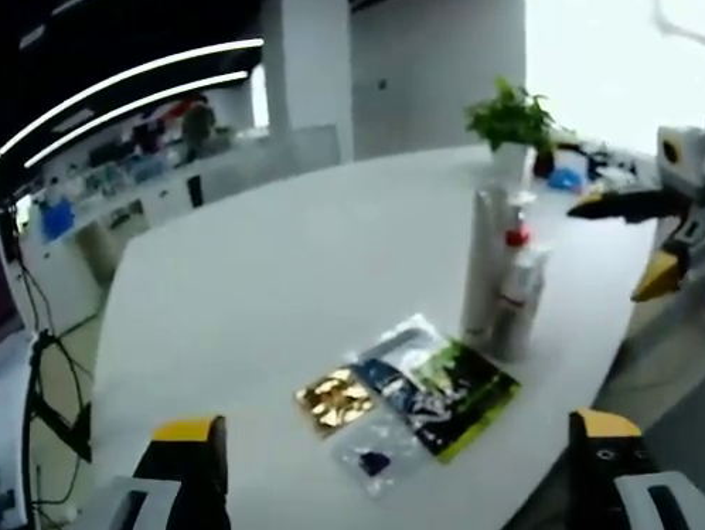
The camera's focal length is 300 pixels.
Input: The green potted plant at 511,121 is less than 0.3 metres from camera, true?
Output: No
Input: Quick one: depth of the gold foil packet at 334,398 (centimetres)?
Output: I'd estimate 27.6 centimetres.
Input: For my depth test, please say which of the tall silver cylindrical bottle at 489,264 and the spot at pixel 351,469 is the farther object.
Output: Looks like the tall silver cylindrical bottle at 489,264.
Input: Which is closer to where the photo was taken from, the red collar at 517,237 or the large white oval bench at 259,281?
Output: Closer: the red collar
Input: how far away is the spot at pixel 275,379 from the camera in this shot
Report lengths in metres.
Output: Around 0.307 metres.
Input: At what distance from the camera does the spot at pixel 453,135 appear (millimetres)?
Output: Roughly 2503 millimetres from the viewpoint.
